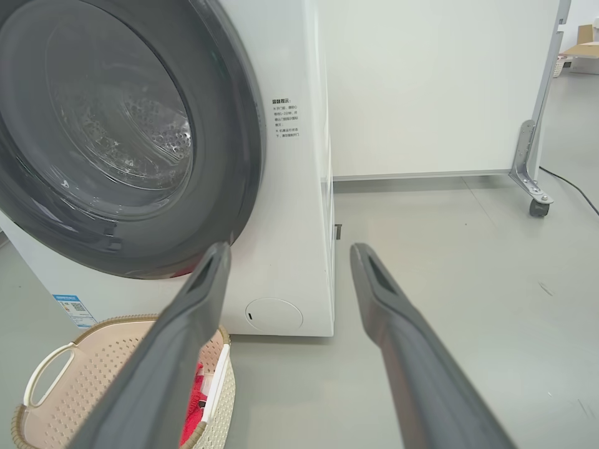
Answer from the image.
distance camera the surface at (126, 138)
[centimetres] Maybe 40.5 centimetres.
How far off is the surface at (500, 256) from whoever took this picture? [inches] 28.6 inches from the camera.
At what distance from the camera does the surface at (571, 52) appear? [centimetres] The surface at (571, 52) sits about 210.9 centimetres away.
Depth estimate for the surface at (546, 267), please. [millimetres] Looks like 683 millimetres.
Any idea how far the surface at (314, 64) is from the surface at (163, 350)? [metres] Best guess: 0.327 metres.
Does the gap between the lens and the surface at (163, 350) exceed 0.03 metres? Yes
